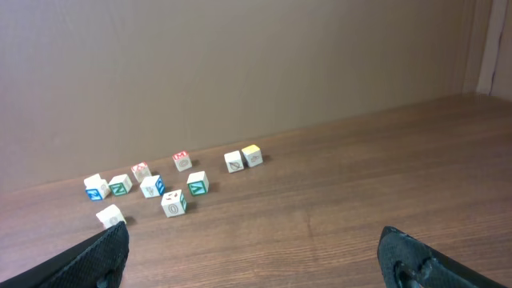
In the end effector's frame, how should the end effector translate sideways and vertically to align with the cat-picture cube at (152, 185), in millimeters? The in-plane displacement from the gripper axis to the cat-picture cube at (152, 185) amounts to 191 millimeters to the left and 200 millimeters down.
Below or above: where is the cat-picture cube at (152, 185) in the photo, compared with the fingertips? In the photo, the cat-picture cube at (152, 185) is above the fingertips.
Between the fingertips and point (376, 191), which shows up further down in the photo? The fingertips are further down in the photo.
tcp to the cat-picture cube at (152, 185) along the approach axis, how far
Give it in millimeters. The along-axis distance from the fingertips to the cat-picture cube at (152, 185) works out to 333 millimeters.
